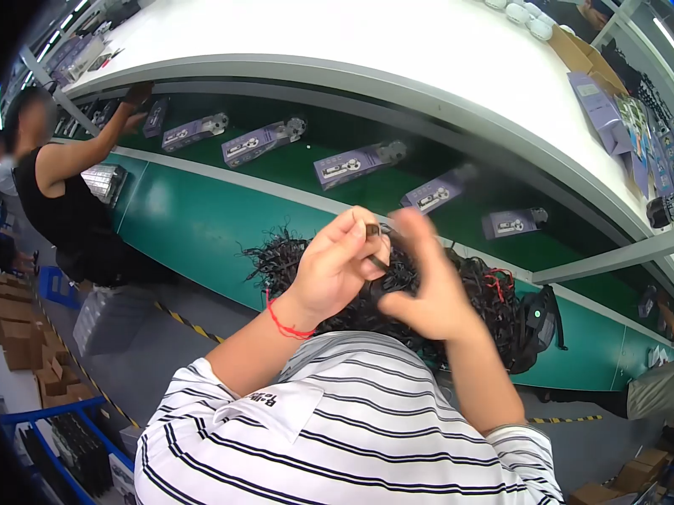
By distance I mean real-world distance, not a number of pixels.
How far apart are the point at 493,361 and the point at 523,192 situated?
27.70 inches

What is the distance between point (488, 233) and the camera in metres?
0.719

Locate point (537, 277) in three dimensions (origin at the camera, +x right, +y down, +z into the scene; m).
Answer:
(0.680, 0.086, 0.687)

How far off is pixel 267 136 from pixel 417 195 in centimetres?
52.9

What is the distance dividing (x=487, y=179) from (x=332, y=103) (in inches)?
23.20

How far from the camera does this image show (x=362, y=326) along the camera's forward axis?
625mm

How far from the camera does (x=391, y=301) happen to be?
0.828ft

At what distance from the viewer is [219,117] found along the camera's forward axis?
848 millimetres

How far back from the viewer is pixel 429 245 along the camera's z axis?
0.903 ft

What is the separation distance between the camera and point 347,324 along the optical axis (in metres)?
0.641

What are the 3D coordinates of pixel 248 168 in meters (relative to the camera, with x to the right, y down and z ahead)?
(-0.309, -0.285, 0.822)

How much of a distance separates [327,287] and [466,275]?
54.8 cm

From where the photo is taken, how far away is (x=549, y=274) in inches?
26.33

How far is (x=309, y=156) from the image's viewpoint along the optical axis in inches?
33.22

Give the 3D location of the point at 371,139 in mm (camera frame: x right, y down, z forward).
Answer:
(116, -402, 851)

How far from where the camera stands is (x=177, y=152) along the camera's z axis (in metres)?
0.878

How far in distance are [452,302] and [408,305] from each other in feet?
0.192
